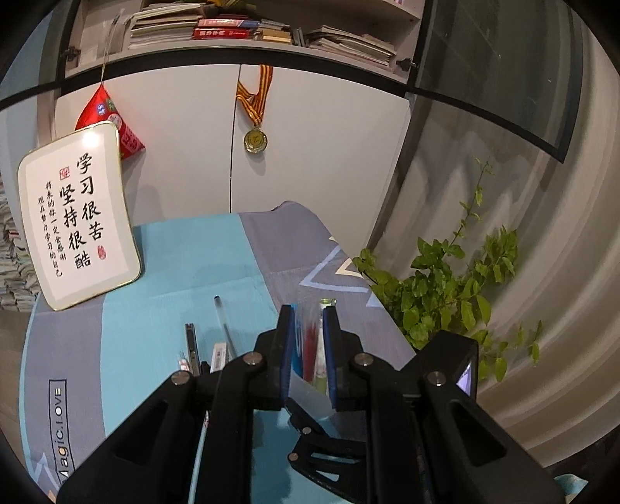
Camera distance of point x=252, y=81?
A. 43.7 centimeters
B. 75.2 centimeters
A
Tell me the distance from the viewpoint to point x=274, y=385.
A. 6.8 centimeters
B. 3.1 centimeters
A
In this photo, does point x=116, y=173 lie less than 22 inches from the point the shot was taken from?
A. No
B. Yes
B
